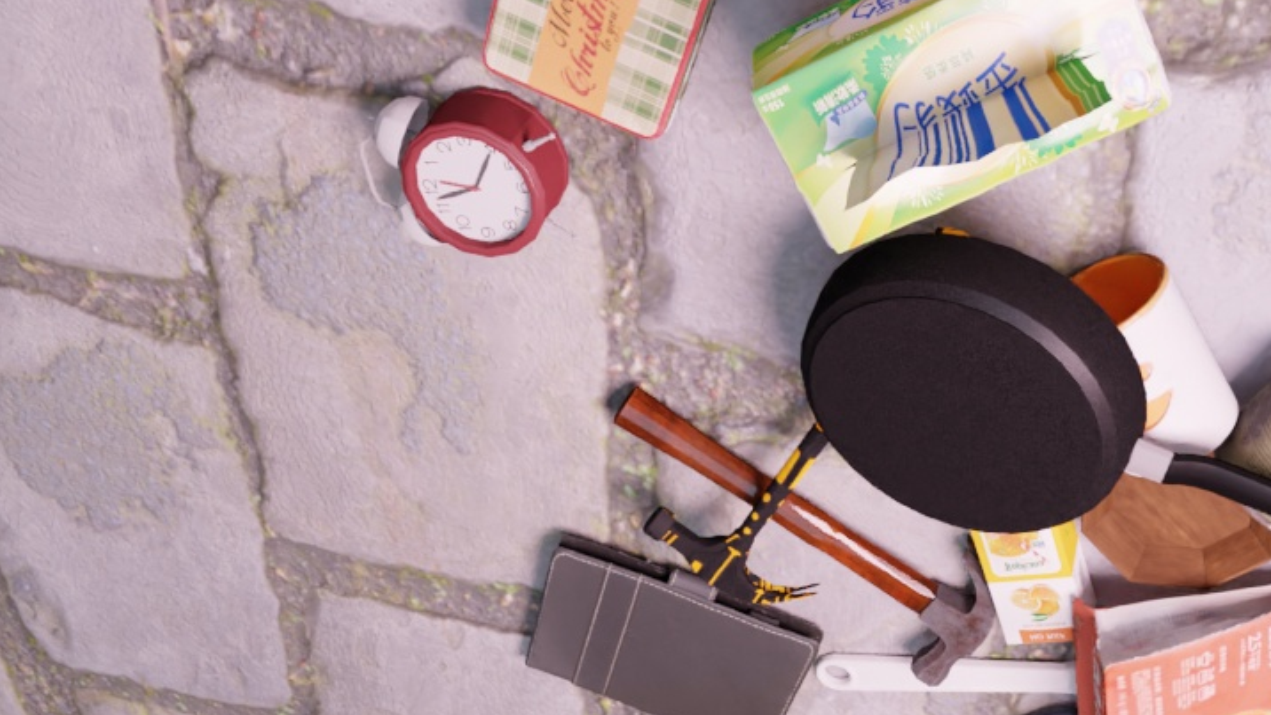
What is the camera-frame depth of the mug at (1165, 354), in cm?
94.7
